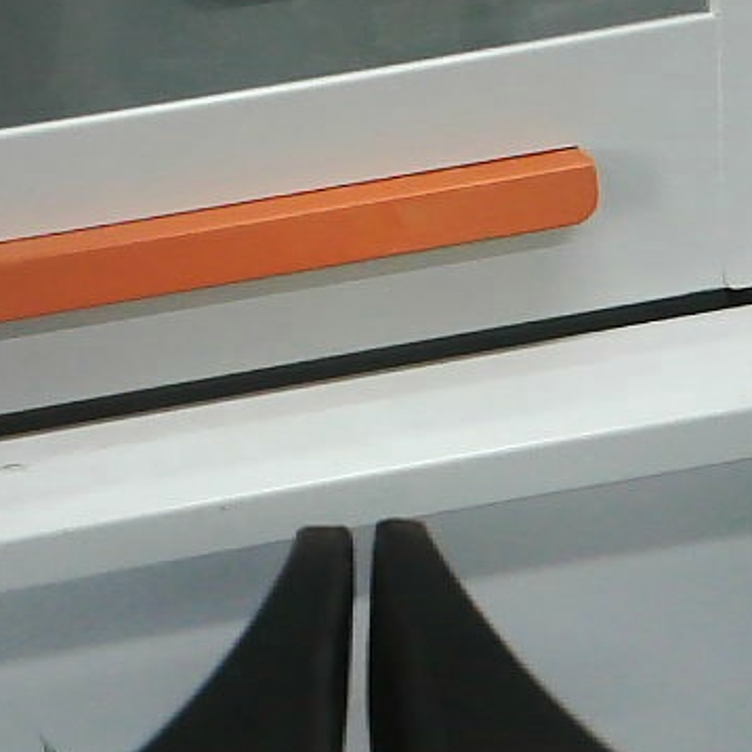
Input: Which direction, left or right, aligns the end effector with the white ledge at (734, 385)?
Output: Right
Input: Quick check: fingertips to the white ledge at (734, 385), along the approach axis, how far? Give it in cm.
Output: 23.4 centimetres
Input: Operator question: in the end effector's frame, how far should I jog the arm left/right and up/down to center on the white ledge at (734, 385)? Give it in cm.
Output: Right: 13.3 centimetres / down: 7.4 centimetres
